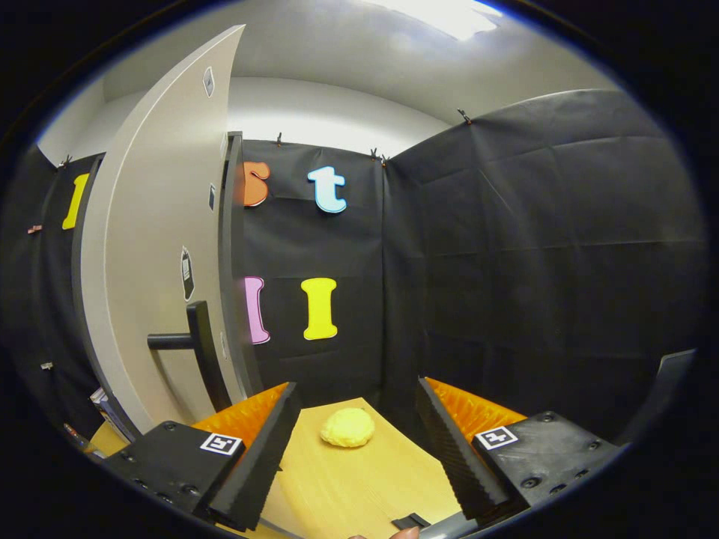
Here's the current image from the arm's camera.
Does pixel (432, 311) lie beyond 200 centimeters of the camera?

Nope.

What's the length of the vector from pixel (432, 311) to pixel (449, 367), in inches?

9.6 inches

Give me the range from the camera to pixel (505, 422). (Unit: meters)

I'd estimate 0.072 meters.

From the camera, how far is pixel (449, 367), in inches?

The depth is 29.6 inches.

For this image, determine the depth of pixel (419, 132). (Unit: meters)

Roughly 1.326 meters.

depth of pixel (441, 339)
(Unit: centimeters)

Roughly 79.8 centimeters from the viewpoint.

